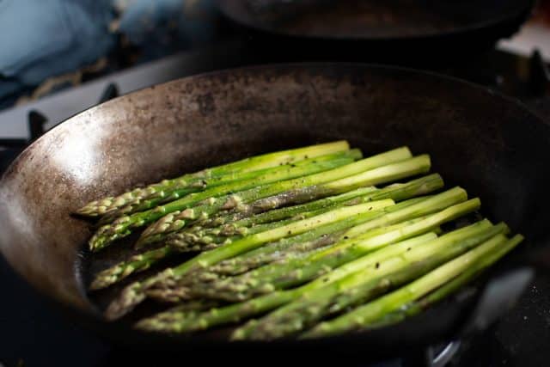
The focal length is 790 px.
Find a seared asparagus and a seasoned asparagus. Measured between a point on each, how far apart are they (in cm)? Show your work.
Seared asparagus: pixel (211, 172), depth ≈ 45.7 cm
Seasoned asparagus: pixel (263, 257), depth ≈ 38.6 cm
Offset in the image plane ≈ 5.2 cm
Depth offset = 45.7 - 38.6 = 7.1 cm
Distance = √(offset in the image plane² + depth offset²) = √(5.2² + 7.1²) = 8.8 cm
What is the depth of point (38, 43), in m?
0.601
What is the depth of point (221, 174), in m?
0.456
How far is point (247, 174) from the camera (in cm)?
45.2
